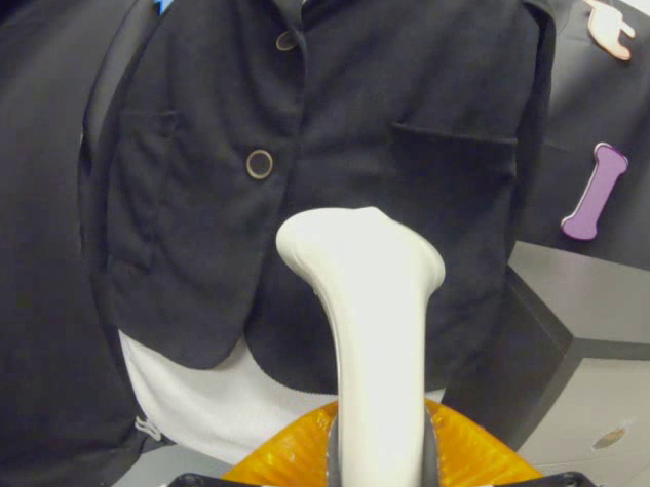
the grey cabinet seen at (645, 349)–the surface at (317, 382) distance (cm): 24.8
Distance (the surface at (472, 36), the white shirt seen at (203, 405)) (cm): 44.5
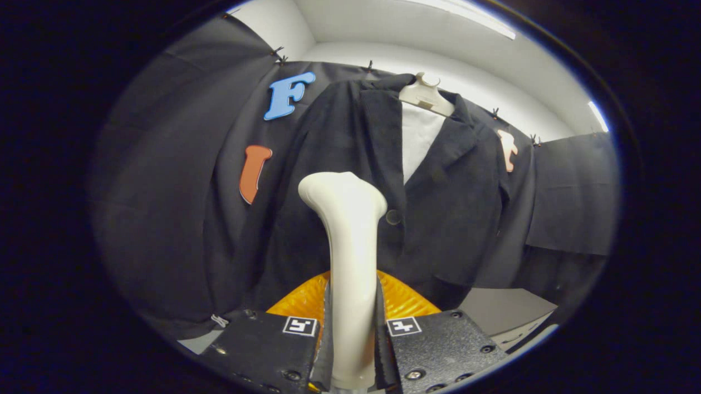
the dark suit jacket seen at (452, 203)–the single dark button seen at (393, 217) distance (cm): 9.8
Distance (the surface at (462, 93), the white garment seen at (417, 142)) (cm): 94.6
